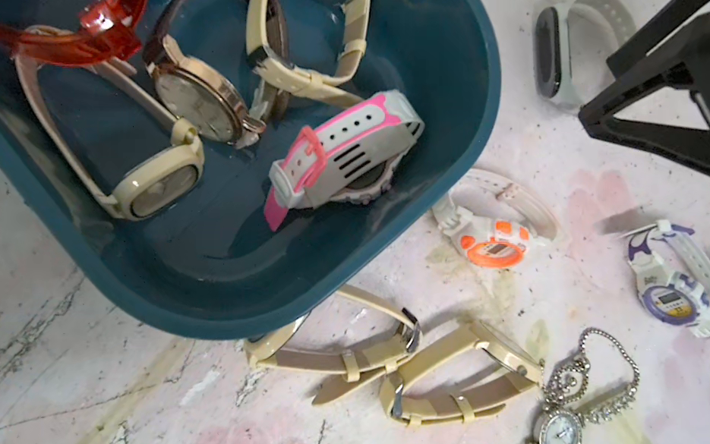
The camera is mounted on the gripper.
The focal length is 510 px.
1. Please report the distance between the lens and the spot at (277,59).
20.1cm
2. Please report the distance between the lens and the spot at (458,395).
24.1cm
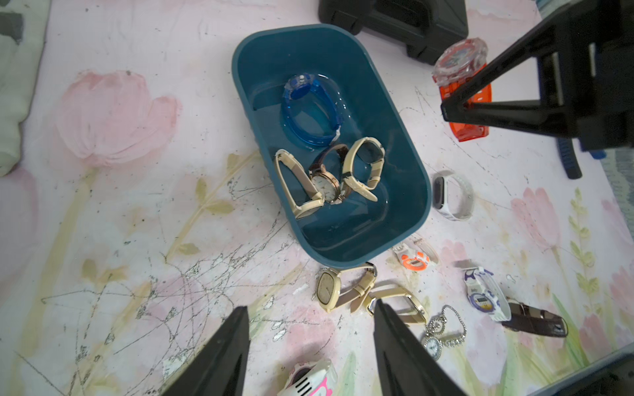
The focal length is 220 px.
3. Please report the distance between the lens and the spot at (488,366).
28.8cm
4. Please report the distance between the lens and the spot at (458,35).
33.5cm
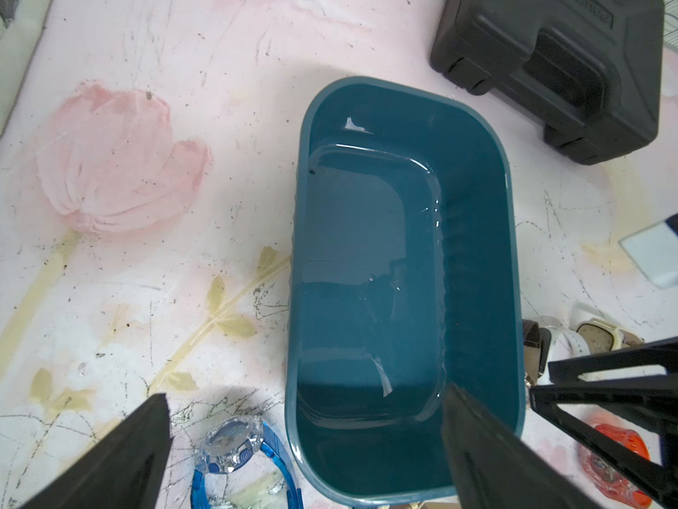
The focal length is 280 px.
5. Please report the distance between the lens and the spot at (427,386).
25.4cm
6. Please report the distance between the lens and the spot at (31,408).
15.6cm
